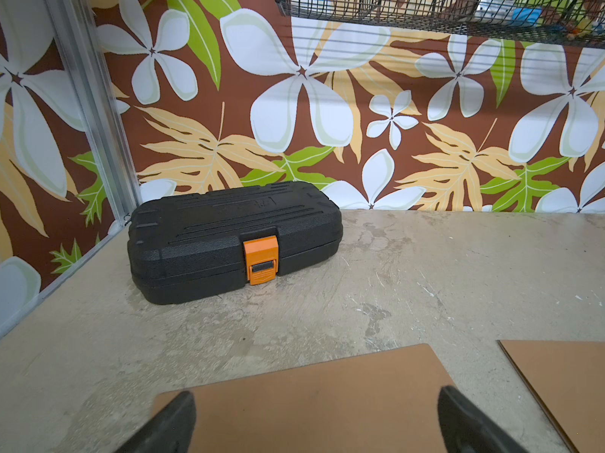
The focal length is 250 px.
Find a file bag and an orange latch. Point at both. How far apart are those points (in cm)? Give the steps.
File bag: at (233, 235), depth ≈ 26.9 cm
Orange latch: at (261, 259), depth ≈ 28.0 cm
Difference across the image ≈ 3.7 cm
Depth difference = 28.0 − 26.9 = 1.1 cm
Total distance = √(difference across the image² + depth difference²) = √(3.7² + 1.1²) = 3.9 cm
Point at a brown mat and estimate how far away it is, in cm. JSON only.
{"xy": [305, 368], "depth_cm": 22.1}
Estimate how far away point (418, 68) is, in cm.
43.4
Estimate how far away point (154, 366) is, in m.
0.215
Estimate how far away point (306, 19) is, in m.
0.380
